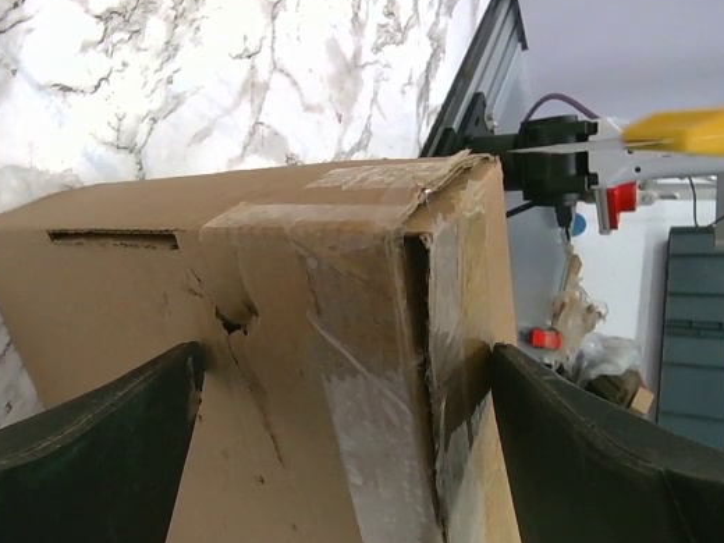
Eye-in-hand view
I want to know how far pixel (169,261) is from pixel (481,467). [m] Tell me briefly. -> Pixel (169,261) and pixel (481,467) are 0.097 m apart.
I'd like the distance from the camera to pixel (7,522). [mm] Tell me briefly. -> The camera is separated from pixel (7,522) by 69 mm.
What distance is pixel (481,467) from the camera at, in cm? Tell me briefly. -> The camera sees pixel (481,467) at a depth of 14.0 cm.
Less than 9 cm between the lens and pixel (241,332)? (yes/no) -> no
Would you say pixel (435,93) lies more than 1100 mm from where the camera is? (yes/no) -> no
